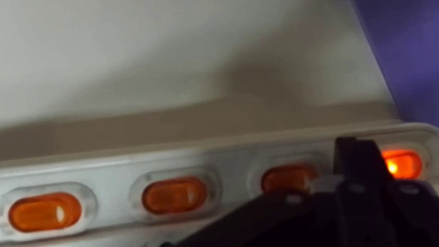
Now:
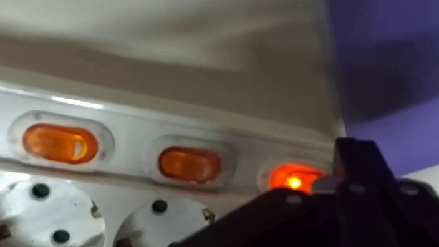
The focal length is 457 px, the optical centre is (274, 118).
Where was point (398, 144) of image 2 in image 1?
out of view
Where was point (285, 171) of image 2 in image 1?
hidden
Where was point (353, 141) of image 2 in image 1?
on the gripper
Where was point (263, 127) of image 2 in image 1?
hidden
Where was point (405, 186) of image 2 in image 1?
on the gripper
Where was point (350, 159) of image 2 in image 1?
on the gripper
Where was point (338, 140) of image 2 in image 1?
on the gripper
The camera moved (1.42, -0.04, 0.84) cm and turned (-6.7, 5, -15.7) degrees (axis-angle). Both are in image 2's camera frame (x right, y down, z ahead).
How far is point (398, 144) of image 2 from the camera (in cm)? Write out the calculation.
In image 1: out of view, so can't triangulate
Estimated depth: about 21.9 cm
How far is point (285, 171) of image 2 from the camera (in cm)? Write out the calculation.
In image 1: hidden, so can't triangulate
Estimated depth: about 16.5 cm
